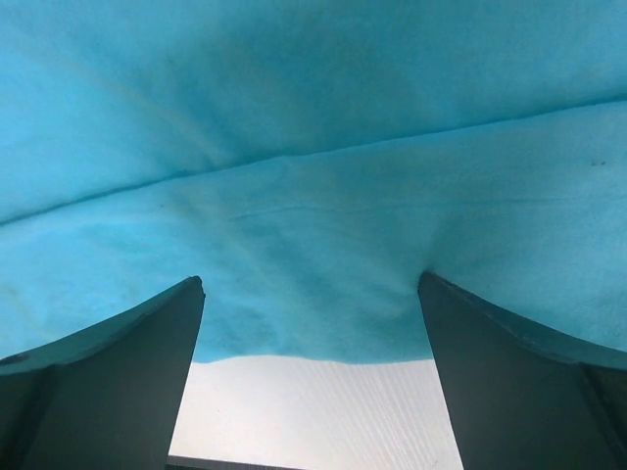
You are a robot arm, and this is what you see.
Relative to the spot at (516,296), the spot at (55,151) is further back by 3.3 cm.
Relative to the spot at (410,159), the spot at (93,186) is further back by 4.8 cm.
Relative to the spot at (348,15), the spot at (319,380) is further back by 9.7 cm.
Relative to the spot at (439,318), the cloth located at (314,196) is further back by 2.1 cm.
